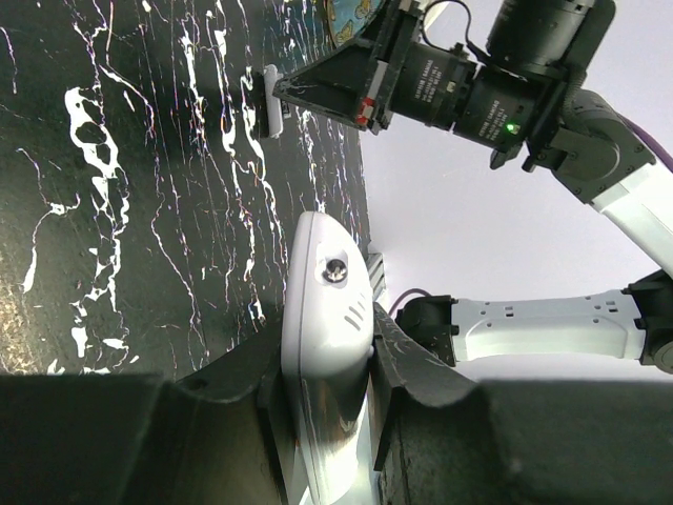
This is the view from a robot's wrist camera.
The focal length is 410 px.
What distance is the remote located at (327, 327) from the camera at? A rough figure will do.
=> 0.08 metres
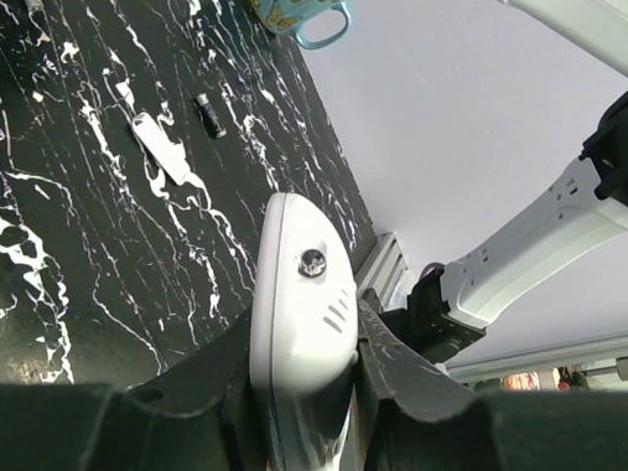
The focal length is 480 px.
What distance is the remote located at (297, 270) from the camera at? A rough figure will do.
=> 0.09 metres
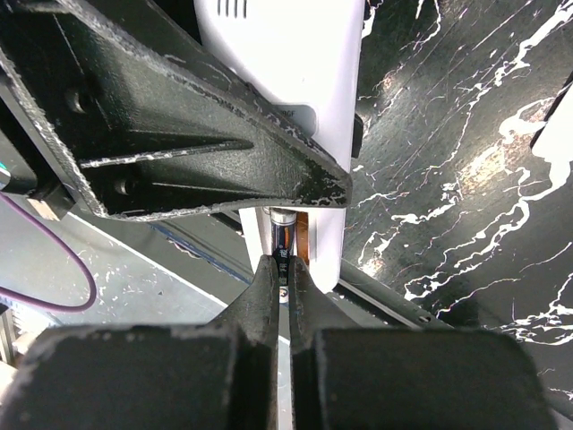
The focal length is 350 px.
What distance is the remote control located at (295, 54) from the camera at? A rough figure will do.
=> 0.09 metres
